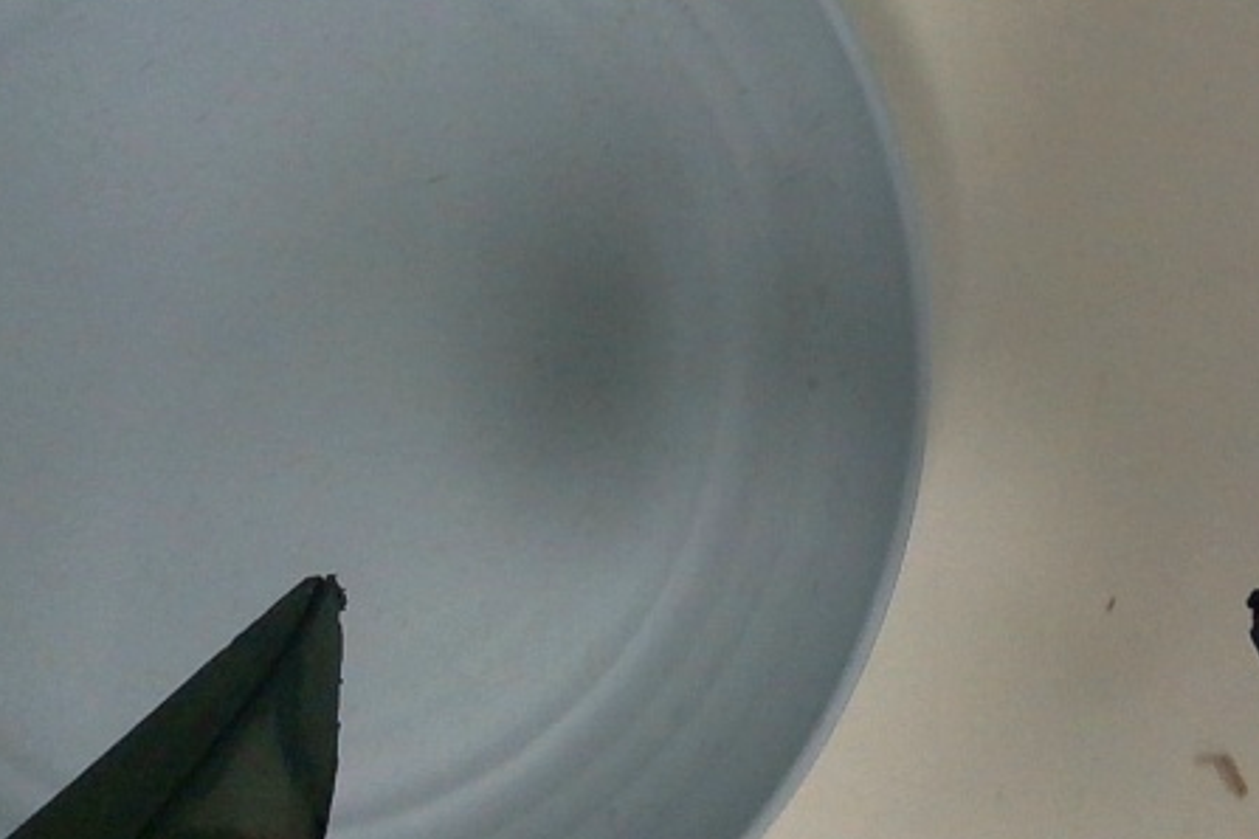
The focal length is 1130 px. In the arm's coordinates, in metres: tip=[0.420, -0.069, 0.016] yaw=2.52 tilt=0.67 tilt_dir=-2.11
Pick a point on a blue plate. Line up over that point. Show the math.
Blue plate: at (297, 319)
Going straight down, the gripper lands at: (737, 545)
Gap right in the image ≈ -0.077 m
Gap up in the image ≈ 0.037 m
Image right, in the arm's axes = (cos(yaw), sin(yaw)) = (cos(2.52), sin(2.52)) = (-0.813, 0.582)
Image up, in the arm's axes = (-sin(yaw), cos(yaw)) = (-0.582, -0.813)
Move = gap right * image right + gap up * image up = -0.077 * (-0.813, 0.582) + 0.037 * (-0.582, -0.813) = (0.041, -0.075) m
Target = tip + move = (0.420, -0.069) + (0.041, -0.075) = (0.461, -0.144) m
Distance to move = sqrt(0.041^2 + (-0.075)^2) = 0.085 m
Lined up before the move (within 0.02 m)? 0.085 >= 0.02, so no
